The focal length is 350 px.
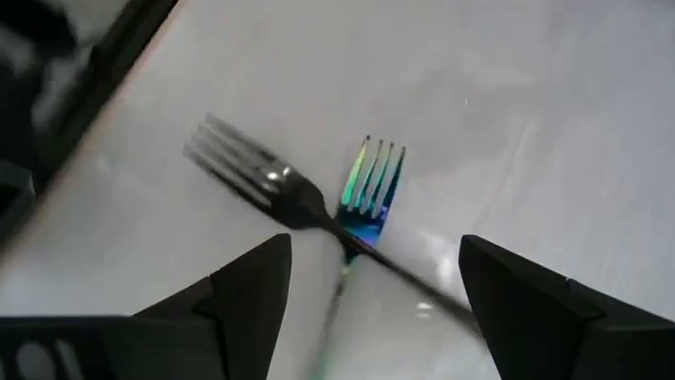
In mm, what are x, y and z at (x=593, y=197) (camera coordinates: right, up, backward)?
(128, -4, -170)

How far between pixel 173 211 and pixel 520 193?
0.550 ft

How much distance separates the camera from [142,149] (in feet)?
0.56

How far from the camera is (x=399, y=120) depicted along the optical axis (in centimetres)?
17.4

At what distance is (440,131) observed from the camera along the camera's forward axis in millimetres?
174

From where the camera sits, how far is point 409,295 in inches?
6.35

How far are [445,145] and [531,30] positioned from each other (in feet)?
0.27

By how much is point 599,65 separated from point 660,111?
3.9 cm

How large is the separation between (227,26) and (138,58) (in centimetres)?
4.8

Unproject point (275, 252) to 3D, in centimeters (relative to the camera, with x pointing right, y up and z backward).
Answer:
(-1.6, -1.6, -9.1)

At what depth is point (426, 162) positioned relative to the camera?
0.562 feet

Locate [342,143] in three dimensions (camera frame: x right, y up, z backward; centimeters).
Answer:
(0.3, 2.3, -17.2)

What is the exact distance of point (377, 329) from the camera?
158mm

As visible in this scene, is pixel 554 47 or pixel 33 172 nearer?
pixel 33 172

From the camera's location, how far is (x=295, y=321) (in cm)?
15.8

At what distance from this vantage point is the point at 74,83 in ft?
0.54

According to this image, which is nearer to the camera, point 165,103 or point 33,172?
point 33,172

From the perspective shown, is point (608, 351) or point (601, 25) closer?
point (608, 351)

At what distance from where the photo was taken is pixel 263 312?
8.1 centimetres

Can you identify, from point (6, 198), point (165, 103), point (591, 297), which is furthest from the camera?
point (165, 103)

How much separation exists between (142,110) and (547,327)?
18.6cm

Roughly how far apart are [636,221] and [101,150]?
0.869 feet

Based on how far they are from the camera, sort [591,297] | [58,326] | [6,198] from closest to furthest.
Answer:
[58,326], [591,297], [6,198]
